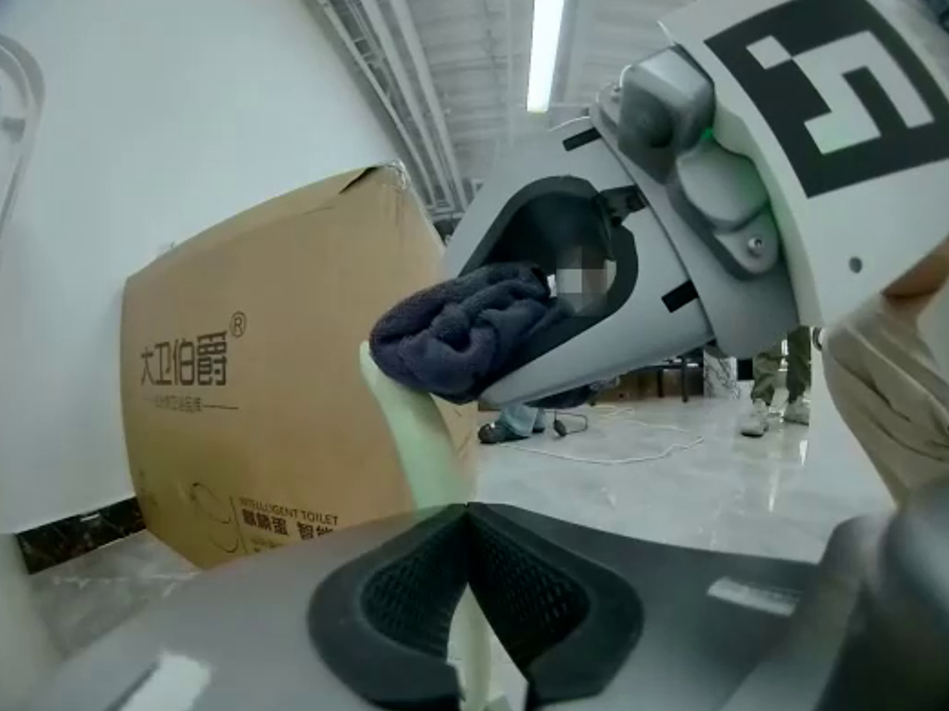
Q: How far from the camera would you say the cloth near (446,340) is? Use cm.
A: 11.3 cm.
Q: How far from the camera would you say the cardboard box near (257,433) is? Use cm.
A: 29.9 cm.
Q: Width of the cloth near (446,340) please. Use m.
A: 0.047 m.
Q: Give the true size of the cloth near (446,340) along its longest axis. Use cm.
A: 7.9 cm.
